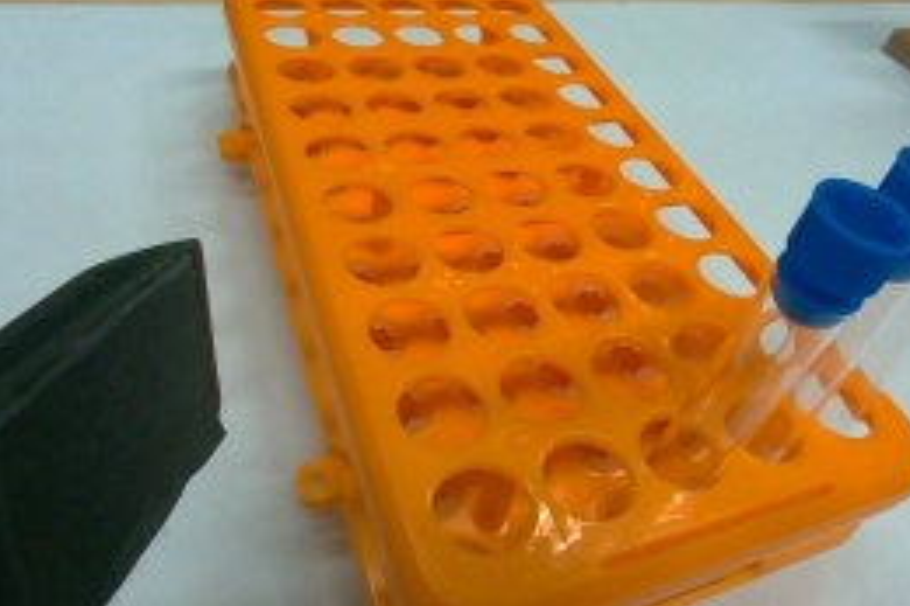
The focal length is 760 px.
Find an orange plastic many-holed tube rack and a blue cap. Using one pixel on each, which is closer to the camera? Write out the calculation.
Orange plastic many-holed tube rack: at (523, 267), depth ≈ 19.0 cm
Blue cap: at (852, 239), depth ≈ 10.7 cm
Compare the depths: 10.7 < 19.0
Answer: blue cap
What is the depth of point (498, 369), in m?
0.164
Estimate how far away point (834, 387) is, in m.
0.164
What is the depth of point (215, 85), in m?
0.310
